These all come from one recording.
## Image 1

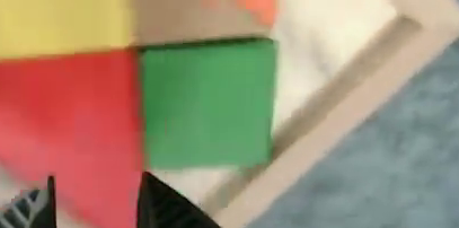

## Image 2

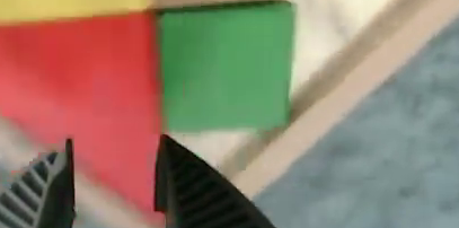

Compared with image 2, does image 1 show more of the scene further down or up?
up

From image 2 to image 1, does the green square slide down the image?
yes

